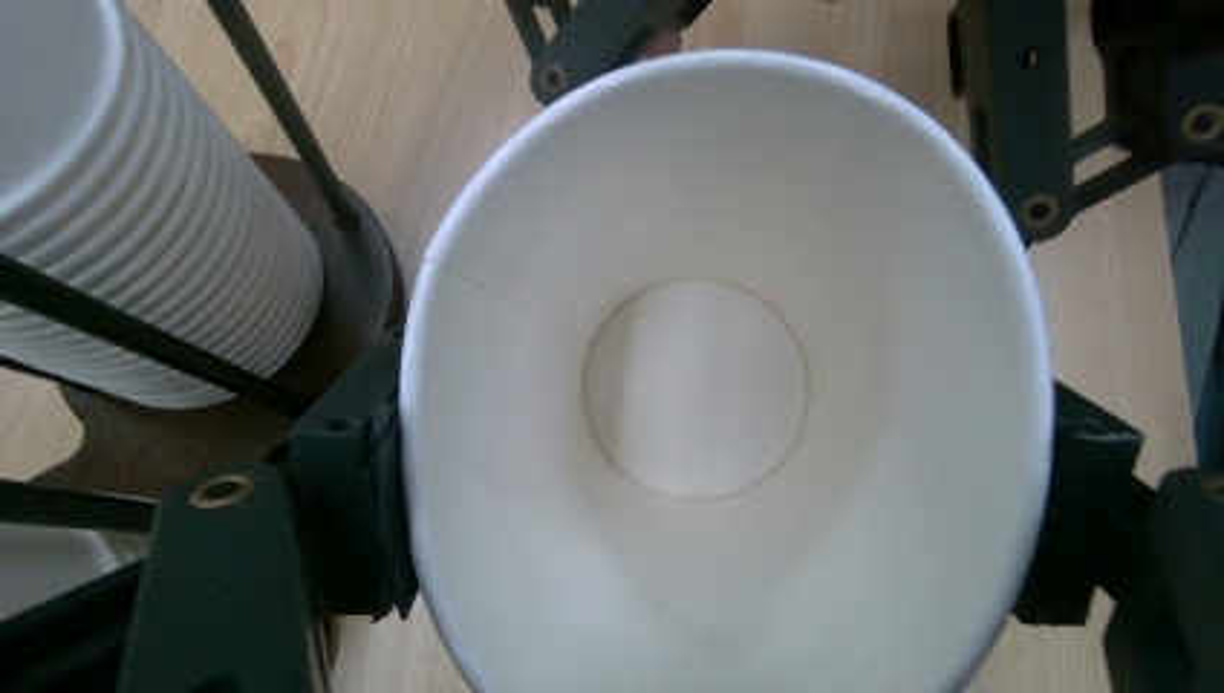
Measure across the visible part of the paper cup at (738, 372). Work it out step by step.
Actual span ≈ 6.9 cm
Endpoints: (402, 372), (1049, 372)
Span in the image = 1049 - 402 = 647 px
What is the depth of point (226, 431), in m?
0.184
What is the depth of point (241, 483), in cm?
6.4
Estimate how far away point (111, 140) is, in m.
0.112
